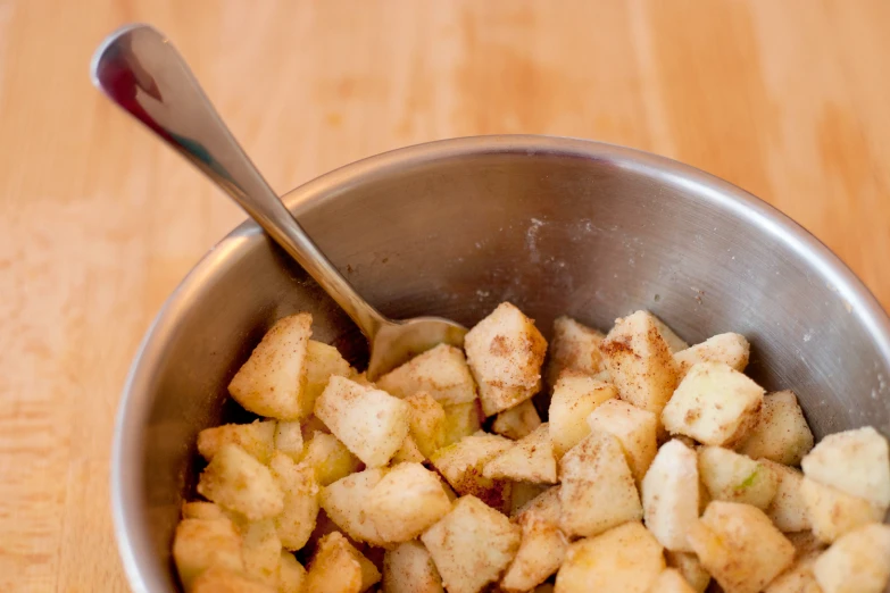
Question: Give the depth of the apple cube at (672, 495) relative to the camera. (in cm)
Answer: 30.2 centimeters

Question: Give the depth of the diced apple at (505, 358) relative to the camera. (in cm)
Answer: 35.1 centimeters

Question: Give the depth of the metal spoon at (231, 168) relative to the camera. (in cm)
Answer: 31.1 centimeters

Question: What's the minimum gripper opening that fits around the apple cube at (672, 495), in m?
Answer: 0.014 meters

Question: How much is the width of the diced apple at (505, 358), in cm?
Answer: 2.2 centimeters

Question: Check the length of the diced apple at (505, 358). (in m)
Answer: 0.031 meters

